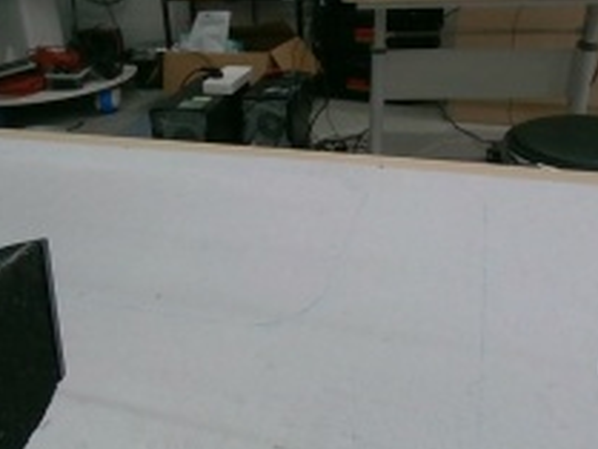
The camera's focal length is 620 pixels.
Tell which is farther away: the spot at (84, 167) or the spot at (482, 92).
Comparing how far the spot at (84, 167) and the spot at (482, 92) are from the camera, the farther is the spot at (482, 92).
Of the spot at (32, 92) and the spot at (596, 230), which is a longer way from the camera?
Measured from the camera, the farther of the spot at (32, 92) and the spot at (596, 230) is the spot at (32, 92).
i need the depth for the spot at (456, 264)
In this image, the depth of the spot at (456, 264) is roughly 320 mm.
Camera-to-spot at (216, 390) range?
The scene depth at the spot at (216, 390) is 237 mm.
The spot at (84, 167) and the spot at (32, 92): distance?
The distance separating the spot at (84, 167) and the spot at (32, 92) is roughly 2560 mm.
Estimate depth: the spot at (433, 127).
The spot at (433, 127) lies at roughly 2606 mm from the camera.
